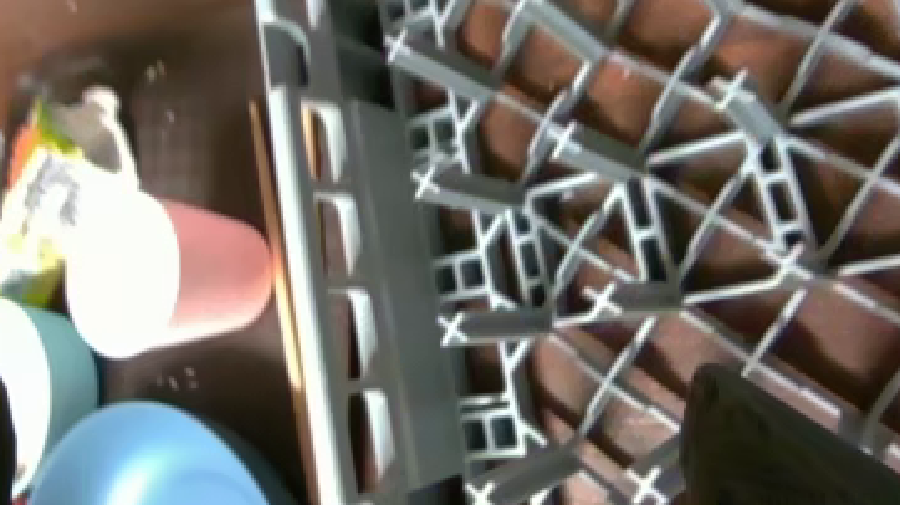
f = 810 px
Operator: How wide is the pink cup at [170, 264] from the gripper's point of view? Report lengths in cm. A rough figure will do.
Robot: 6
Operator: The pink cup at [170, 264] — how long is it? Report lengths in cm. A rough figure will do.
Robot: 10
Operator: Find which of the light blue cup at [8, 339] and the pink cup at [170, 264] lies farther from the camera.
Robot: light blue cup
